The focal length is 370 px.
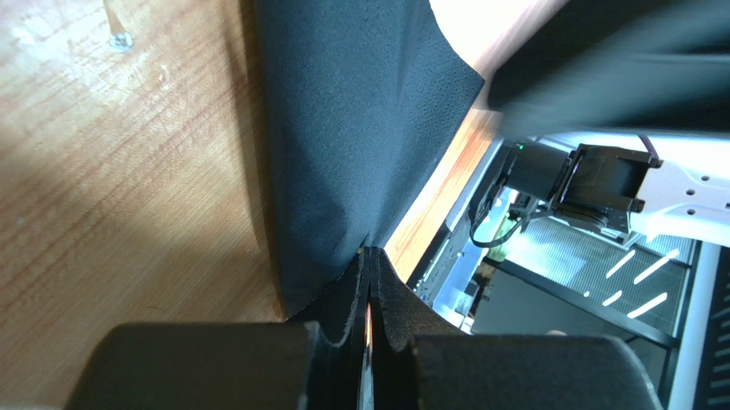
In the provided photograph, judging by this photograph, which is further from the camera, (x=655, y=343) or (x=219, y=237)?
(x=655, y=343)

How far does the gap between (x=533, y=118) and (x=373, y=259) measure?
6.5 cm

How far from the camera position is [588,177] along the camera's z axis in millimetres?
381

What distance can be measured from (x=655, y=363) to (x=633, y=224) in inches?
163.25

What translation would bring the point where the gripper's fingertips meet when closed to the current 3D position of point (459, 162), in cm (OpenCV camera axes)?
(6.6, -5.3, 12.3)

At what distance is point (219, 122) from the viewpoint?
0.07 meters

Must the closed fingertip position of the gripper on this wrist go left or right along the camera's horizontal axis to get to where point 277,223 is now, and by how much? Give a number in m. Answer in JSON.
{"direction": "left", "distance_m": 0.025}

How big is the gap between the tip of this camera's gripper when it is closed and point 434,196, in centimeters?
11.7

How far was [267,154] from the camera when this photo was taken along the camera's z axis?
0.09 m

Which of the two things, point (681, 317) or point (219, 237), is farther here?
point (681, 317)

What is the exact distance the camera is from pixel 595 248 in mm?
4193

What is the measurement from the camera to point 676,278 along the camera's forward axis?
3.83 m

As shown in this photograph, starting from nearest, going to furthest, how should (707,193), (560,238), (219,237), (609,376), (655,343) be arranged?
1. (609,376)
2. (219,237)
3. (707,193)
4. (655,343)
5. (560,238)

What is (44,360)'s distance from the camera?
2.44 inches

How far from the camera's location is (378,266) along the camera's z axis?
0.384 ft

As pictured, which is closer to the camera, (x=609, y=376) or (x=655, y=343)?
(x=609, y=376)

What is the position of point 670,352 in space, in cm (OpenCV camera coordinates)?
(277.3, 132.6, 337.7)

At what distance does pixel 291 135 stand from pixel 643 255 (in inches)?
197.24

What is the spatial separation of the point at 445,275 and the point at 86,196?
396 mm

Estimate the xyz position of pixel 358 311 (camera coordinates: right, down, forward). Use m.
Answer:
(-0.003, 0.023, 0.084)

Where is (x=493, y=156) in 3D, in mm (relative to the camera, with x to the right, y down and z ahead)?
(133, -56, 397)

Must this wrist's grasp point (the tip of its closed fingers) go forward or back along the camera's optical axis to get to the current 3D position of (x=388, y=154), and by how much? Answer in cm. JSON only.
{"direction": "back", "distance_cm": 3.3}

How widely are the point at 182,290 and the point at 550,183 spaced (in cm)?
41.0

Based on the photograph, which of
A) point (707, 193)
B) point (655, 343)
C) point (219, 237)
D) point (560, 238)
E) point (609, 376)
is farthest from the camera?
point (560, 238)

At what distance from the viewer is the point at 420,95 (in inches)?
4.68

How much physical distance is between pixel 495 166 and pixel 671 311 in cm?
445.8

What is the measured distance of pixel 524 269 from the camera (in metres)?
4.14
